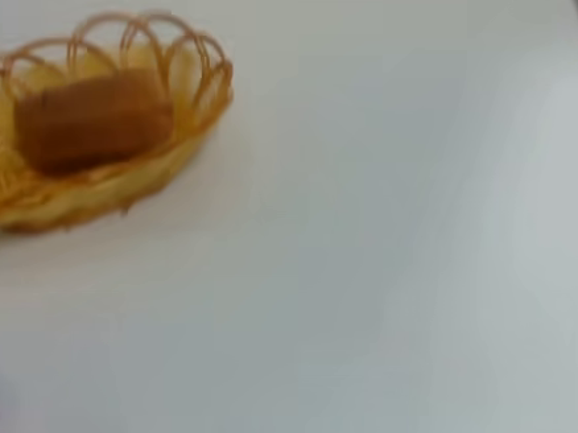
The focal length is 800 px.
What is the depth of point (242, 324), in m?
0.380
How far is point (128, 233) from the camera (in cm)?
41.1
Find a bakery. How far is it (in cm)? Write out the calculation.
Pixel: (94, 119)
Edges: (17, 143), (170, 101)
Size in the image = sqrt((170 - 17)^2 + (143 - 101)^2) = 159 px
Actual size: about 7.8 cm
Depth = focal length * actual size / size in the image = 800 * 7.8 / 159 = 39.2 cm
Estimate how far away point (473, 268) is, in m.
0.409
